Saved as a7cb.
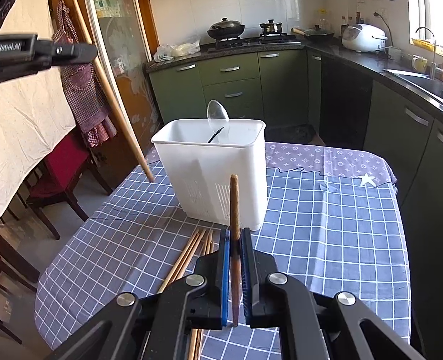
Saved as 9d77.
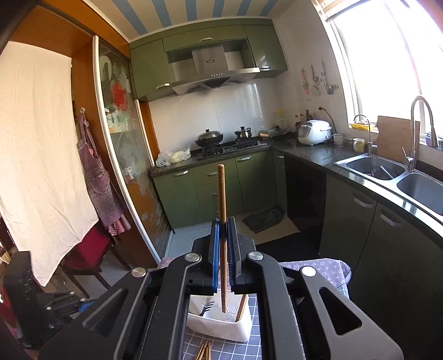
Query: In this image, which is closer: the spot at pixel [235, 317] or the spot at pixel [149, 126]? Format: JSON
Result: {"result": "spot at pixel [235, 317]"}
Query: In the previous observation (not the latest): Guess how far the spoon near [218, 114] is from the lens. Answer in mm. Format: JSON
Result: {"result_mm": 285}
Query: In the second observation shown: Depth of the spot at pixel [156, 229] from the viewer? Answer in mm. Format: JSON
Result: {"result_mm": 1541}
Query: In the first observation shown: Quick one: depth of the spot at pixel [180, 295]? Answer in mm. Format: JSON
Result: {"result_mm": 72}
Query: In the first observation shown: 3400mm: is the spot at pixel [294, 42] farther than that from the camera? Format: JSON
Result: {"result": false}
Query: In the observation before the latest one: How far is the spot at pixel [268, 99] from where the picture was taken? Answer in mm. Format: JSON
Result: {"result_mm": 1745}
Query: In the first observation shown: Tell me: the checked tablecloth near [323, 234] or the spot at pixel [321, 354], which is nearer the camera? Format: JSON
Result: {"result": "spot at pixel [321, 354]"}
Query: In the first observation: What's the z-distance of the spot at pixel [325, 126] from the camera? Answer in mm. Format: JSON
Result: {"result_mm": 1493}
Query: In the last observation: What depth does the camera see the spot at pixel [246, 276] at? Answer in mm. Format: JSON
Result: {"result_mm": 71}
